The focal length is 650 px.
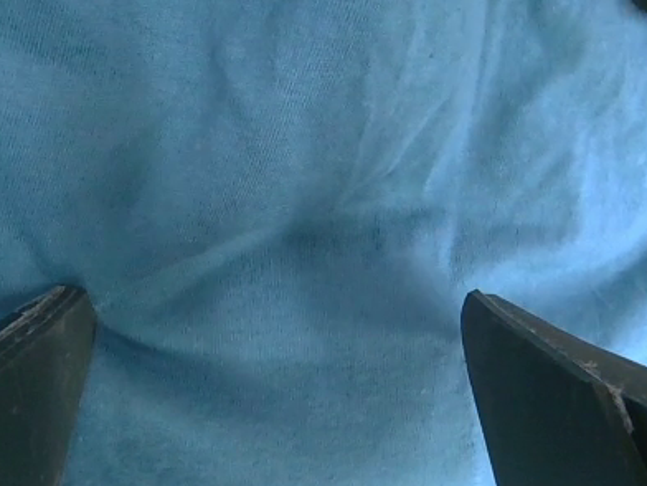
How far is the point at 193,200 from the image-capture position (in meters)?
0.143

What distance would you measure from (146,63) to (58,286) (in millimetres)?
52

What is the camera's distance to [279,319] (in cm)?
15.7

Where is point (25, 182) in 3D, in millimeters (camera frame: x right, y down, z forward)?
(-61, -12, 129)

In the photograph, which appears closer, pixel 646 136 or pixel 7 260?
pixel 7 260

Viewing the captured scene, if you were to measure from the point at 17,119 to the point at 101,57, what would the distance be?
0.022 metres

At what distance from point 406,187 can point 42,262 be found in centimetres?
9.1

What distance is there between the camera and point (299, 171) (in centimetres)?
15.3

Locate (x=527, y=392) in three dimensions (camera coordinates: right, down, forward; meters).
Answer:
(0.036, 0.026, 0.116)

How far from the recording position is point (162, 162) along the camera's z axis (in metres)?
0.140

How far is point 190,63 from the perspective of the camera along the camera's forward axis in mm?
141

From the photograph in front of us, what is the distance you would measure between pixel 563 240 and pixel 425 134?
1.98 inches

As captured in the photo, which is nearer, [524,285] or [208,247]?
[208,247]

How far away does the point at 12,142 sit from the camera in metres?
0.127

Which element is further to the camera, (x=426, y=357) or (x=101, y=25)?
(x=426, y=357)

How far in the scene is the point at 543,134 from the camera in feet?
0.603

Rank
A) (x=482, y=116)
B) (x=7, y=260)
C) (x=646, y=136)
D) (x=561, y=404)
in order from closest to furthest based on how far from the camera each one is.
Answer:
(x=561, y=404)
(x=7, y=260)
(x=482, y=116)
(x=646, y=136)

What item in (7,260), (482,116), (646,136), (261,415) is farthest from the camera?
(646,136)

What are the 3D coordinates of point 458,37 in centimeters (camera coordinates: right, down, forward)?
(3.5, -5.4, 17.2)

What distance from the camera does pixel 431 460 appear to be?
6.66 inches

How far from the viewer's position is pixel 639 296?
0.633ft

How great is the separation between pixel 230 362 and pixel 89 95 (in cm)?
6.8

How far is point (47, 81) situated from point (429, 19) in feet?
0.311
